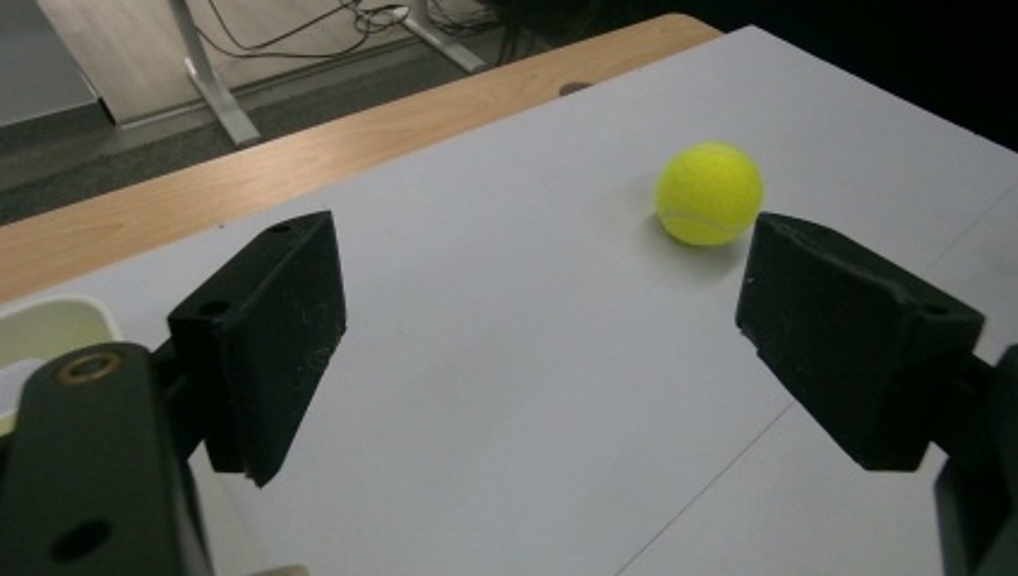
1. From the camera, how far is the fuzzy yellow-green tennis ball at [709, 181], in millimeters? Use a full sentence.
Measured from the camera, the fuzzy yellow-green tennis ball at [709, 181] is 313 millimeters away.
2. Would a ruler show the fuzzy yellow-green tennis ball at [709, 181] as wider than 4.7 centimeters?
Yes.
